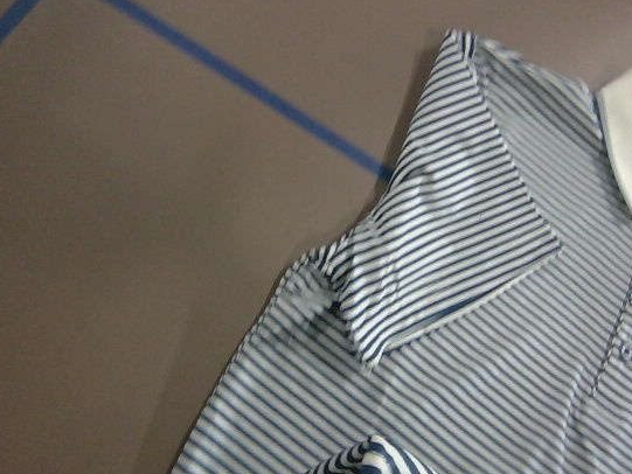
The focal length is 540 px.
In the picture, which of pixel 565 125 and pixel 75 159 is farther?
pixel 565 125

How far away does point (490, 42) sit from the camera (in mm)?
395

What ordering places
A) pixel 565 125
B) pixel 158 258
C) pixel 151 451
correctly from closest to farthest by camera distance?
pixel 151 451
pixel 158 258
pixel 565 125

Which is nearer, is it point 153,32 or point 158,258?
point 158,258

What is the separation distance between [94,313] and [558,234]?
0.993ft

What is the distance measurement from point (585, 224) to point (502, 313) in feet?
0.324

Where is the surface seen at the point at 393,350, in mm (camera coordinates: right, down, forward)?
(46, 68, 327)

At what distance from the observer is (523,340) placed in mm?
350

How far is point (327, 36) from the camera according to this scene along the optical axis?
1.210ft

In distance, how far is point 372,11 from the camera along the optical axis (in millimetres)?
383

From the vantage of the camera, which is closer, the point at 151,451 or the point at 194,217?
the point at 151,451

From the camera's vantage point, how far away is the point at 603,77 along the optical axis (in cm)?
42.7

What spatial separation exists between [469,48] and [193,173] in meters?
0.216

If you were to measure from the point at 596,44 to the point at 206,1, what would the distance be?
31.0 centimetres

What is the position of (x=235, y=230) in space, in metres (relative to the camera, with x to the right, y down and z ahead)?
(-0.048, -0.004, 0.322)

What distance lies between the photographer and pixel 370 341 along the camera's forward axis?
321 millimetres

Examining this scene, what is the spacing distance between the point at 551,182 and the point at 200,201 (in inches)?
9.77

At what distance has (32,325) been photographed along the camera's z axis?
284mm

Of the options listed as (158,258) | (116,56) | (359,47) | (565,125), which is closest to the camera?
(158,258)

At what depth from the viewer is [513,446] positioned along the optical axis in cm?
33.2

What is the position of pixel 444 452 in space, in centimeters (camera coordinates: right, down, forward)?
(7.6, 12.7, 32.1)

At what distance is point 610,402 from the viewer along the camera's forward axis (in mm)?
354

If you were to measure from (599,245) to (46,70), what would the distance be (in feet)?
1.245
